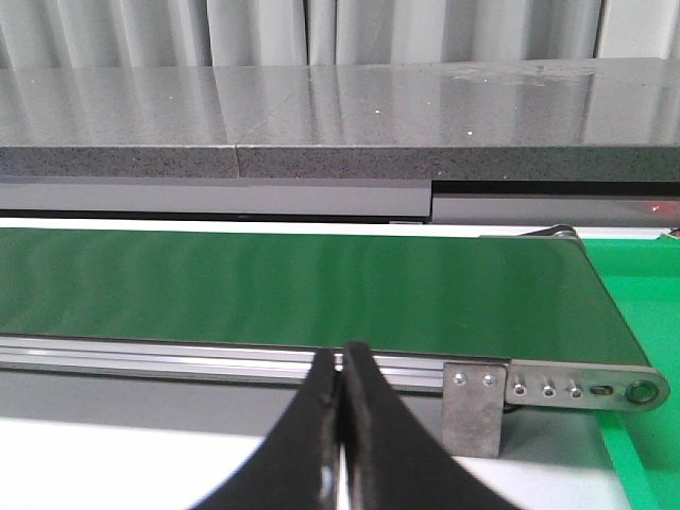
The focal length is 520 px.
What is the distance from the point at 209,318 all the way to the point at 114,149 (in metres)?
0.365

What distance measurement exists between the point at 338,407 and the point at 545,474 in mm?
266

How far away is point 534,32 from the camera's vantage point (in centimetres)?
109.8

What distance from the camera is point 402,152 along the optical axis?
0.570 m

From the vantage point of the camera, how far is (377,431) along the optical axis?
7.9cm

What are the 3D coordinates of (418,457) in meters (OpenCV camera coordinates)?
(0.010, 0.029, 0.072)

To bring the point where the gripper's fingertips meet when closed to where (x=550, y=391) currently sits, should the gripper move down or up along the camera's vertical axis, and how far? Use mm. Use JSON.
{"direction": "down", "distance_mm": 47}

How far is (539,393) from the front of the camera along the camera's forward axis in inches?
11.13

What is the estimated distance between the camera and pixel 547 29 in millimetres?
1098

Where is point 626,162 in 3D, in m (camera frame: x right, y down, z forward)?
(0.292, -0.085, 0.542)

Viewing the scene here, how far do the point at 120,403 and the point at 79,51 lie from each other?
1.091 meters

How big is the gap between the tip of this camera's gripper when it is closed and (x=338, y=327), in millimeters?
206

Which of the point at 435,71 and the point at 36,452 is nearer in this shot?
the point at 36,452

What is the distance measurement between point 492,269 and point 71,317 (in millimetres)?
290

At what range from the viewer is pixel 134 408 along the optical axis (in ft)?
1.188

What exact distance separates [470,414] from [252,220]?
1.360 feet

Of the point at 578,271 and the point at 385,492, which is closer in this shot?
the point at 385,492

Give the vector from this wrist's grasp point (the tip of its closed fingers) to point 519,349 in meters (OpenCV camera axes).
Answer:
(0.098, 0.027, 0.176)

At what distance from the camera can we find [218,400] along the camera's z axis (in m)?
0.367

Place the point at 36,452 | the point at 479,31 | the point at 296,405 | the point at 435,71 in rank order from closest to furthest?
the point at 296,405, the point at 36,452, the point at 435,71, the point at 479,31

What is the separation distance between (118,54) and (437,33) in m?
0.739

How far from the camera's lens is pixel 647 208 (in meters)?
0.573

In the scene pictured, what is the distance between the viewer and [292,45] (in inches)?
44.64

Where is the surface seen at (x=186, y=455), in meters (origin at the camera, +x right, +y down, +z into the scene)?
(-0.098, 0.131, 0.325)

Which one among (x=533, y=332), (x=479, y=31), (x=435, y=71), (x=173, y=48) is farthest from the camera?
(x=173, y=48)

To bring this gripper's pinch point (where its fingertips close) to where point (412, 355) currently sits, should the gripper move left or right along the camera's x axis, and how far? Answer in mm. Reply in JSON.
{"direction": "right", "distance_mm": 38}
